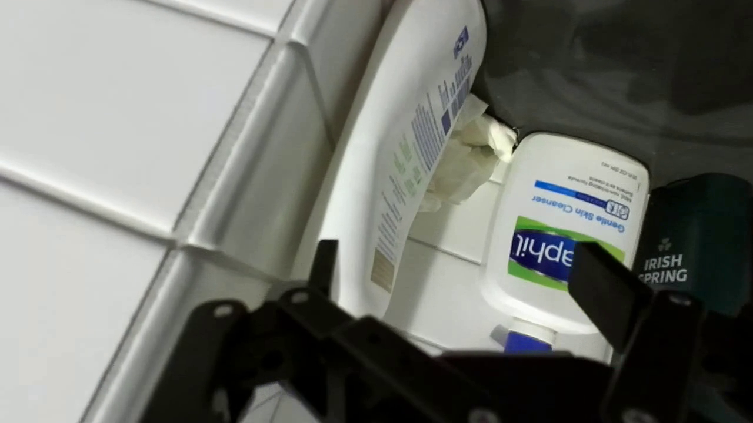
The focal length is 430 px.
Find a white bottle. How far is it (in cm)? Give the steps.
Pixel: (573, 198)
Endpoints: (539, 325), (590, 142)
Span in the image = √((590 − 539)² + (325 − 142)²) = 190 px
Actual span ≈ 13.0 cm
Depth = focal length × actual span ÷ span in the image = 430 × 13.0 ÷ 190 = 29.4 cm
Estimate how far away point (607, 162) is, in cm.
29.6
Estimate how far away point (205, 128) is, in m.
0.129
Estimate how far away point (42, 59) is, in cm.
13.4
